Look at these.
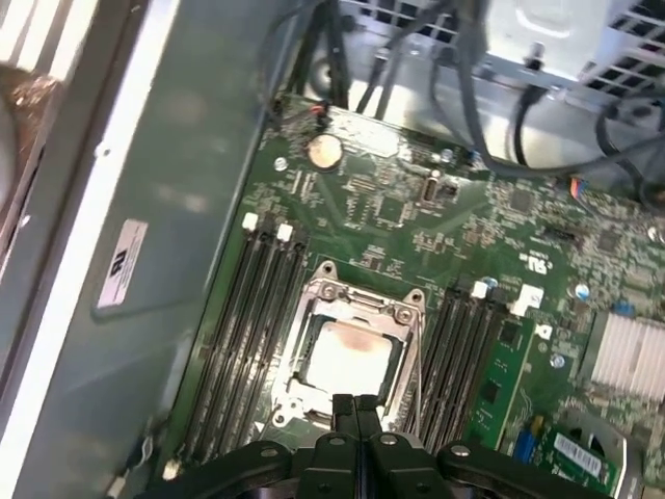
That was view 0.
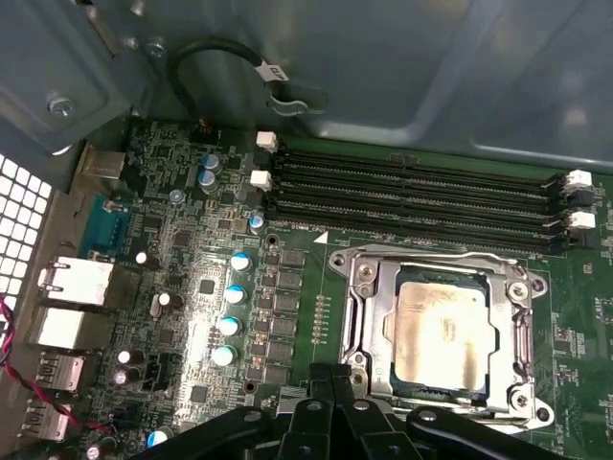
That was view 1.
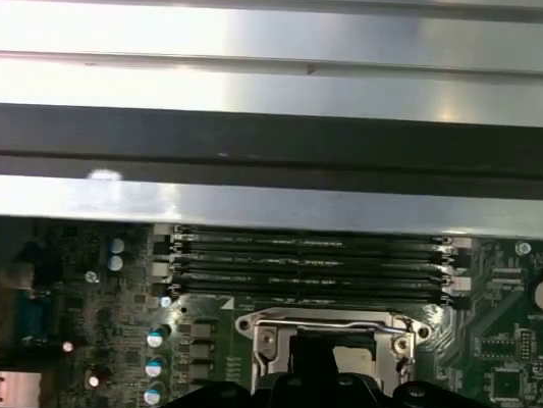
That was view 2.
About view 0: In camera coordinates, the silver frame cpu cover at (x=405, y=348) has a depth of 0.243 m.
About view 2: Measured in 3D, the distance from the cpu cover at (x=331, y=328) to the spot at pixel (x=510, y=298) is 0.097 m.
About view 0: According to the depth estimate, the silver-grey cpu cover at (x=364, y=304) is 0.241 m from the camera.
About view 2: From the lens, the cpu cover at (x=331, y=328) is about 0.207 m away.
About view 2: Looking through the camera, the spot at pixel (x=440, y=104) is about 0.239 m away.
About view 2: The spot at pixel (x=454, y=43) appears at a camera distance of 0.239 m.
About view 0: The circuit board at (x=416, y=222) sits 0.249 m from the camera.
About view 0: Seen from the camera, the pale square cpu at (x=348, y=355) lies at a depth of 0.238 m.
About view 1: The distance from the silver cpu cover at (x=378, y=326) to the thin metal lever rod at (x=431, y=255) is 0.042 m.
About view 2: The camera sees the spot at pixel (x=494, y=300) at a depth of 0.209 m.
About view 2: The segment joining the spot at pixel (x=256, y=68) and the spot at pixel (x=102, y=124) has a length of 0.191 m.
